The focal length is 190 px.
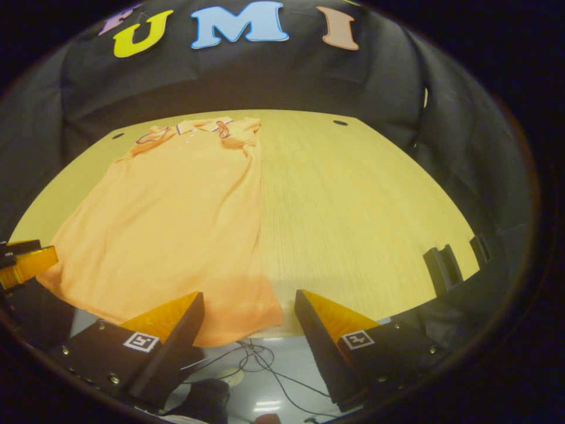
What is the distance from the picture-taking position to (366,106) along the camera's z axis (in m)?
0.615

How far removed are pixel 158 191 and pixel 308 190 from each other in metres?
0.218

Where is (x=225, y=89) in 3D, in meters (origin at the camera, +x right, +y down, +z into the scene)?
(-0.184, -0.518, 0.538)

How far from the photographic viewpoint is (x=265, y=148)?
14.24 inches

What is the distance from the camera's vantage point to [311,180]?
0.936 feet

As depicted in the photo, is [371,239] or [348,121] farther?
[348,121]

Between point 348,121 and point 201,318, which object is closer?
point 201,318

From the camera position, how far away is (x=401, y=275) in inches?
6.92

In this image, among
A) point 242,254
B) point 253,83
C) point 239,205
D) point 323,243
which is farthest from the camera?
point 253,83

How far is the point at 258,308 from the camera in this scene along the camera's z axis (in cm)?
14.1

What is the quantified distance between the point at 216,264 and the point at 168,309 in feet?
0.247

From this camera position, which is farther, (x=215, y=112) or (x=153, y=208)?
(x=215, y=112)

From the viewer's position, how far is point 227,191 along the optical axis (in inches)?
9.62

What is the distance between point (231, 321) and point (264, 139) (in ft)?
1.286

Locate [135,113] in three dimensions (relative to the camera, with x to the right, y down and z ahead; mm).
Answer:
(-588, -492, 505)

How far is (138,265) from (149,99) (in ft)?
2.510

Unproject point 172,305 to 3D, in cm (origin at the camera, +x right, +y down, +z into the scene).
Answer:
(-7.5, 7.6, 10.1)

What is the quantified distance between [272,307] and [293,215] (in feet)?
0.401

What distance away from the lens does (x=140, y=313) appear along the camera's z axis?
0.362 ft

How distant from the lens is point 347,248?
19.9 cm

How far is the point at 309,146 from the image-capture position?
38.5 cm

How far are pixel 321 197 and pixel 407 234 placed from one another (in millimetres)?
140

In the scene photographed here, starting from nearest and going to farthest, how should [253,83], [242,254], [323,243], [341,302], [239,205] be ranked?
[341,302] → [242,254] → [323,243] → [239,205] → [253,83]
